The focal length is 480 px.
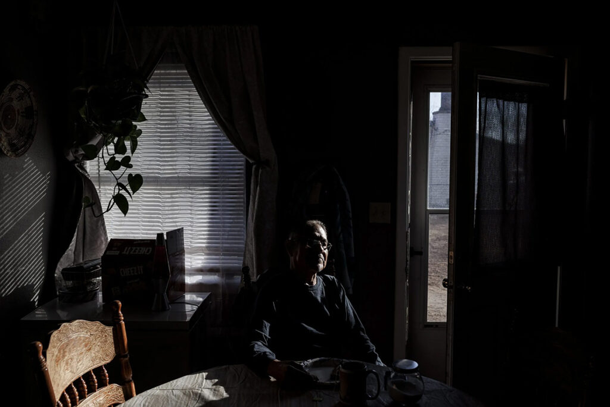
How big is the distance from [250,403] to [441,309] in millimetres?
2147

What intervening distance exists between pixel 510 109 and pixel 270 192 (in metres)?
1.34

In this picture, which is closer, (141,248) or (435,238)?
(141,248)

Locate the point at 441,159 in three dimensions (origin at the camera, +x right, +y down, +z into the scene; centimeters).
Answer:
(90, -29, 318)

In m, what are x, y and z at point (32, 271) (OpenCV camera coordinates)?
(-1.45, 0.36, 2.56)

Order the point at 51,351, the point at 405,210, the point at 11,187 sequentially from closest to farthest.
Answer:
1. the point at 51,351
2. the point at 11,187
3. the point at 405,210

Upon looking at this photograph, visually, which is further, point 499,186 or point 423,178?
point 423,178

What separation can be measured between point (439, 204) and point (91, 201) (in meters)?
2.18

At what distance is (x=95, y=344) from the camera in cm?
164

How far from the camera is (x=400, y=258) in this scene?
2822 mm

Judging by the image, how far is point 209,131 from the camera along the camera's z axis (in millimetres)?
2898

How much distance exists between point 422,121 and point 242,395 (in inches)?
87.7

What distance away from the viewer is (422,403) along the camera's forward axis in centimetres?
145

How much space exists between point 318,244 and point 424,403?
0.80 m

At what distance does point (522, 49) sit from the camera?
2.79 metres

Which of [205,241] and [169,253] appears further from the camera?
[205,241]

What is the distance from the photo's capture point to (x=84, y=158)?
281cm

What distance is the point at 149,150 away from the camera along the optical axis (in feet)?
9.56

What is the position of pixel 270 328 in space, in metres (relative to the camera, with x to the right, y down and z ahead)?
(-0.15, 0.52, 2.01)

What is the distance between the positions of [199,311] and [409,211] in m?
1.46

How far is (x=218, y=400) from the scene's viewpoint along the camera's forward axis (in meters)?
1.48

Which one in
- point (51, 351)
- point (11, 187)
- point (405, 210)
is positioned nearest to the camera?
point (51, 351)

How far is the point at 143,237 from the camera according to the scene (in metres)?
2.96
